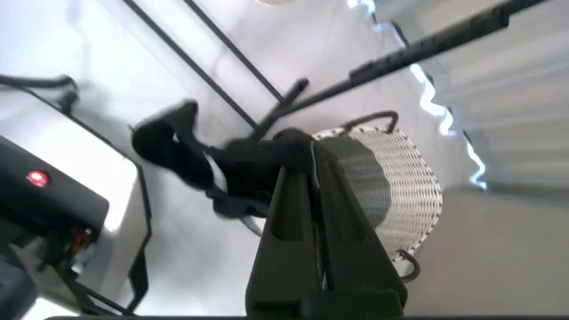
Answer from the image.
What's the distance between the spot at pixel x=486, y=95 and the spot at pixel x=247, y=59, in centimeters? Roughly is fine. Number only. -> 102
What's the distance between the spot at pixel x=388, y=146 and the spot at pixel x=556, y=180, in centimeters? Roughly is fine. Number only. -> 110
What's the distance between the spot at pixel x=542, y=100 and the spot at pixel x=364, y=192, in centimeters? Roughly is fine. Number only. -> 82
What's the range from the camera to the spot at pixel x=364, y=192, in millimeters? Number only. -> 929
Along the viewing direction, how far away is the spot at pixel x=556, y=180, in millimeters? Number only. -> 1279
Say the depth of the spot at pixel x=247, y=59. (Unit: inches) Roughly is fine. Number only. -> 38
